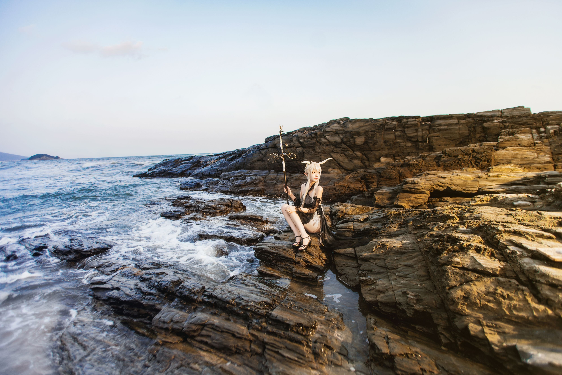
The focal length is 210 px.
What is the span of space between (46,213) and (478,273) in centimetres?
1910

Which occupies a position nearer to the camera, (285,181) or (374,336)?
(374,336)

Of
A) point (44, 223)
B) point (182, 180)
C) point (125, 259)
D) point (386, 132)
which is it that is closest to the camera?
point (125, 259)

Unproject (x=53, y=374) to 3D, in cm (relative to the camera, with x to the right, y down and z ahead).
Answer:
(-349, 287, 328)

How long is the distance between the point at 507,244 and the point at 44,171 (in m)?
63.9

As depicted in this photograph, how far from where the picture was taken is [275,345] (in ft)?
10.6

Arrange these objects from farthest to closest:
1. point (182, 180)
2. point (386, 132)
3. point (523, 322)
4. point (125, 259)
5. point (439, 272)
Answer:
point (182, 180) → point (386, 132) → point (125, 259) → point (439, 272) → point (523, 322)

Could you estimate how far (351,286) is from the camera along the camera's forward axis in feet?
15.6

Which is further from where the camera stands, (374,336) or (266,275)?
(266,275)

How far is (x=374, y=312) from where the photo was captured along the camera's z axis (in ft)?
12.5

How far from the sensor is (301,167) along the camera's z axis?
21453mm

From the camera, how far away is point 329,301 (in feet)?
14.2

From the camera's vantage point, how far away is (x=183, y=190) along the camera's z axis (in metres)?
20.4

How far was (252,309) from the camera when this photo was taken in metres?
3.74

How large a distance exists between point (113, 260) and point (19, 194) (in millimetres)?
20885

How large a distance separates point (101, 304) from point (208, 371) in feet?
10.9

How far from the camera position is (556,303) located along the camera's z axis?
7.93 ft

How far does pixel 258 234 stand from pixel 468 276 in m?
6.38

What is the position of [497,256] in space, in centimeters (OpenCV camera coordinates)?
(314, 100, 309)

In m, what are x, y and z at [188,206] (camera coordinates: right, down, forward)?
(-5.46, 1.09, 12.57)

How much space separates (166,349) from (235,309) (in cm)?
118

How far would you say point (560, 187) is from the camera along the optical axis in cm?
408

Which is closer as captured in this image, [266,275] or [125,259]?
[266,275]
